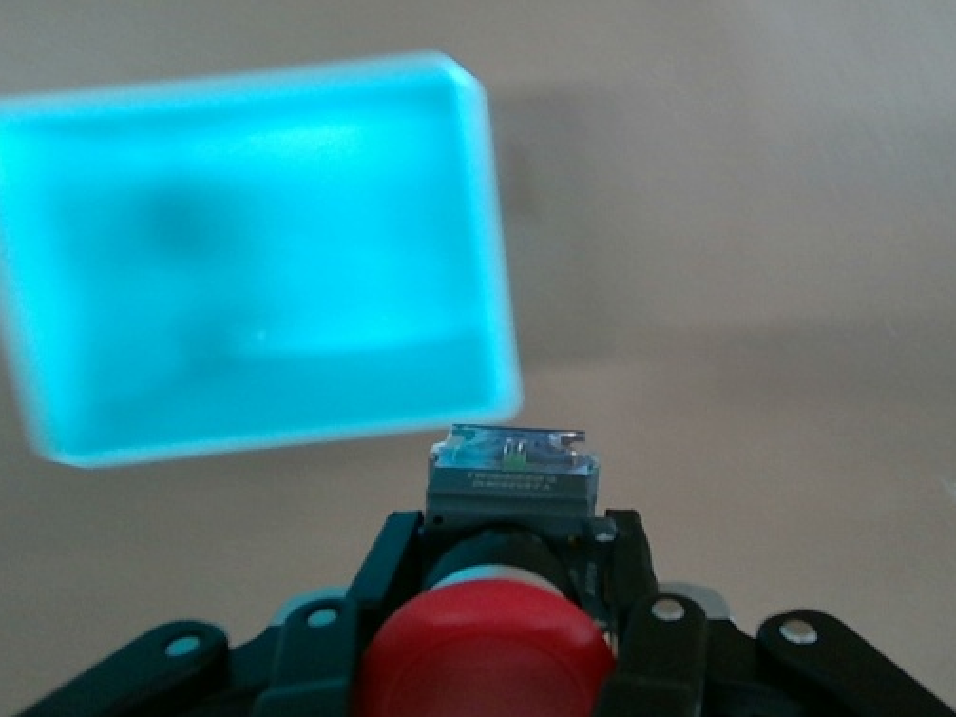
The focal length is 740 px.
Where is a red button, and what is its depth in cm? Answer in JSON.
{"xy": [481, 651], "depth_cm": 10.6}
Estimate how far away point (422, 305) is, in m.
0.304
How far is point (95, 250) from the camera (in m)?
0.254
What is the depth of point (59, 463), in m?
0.306
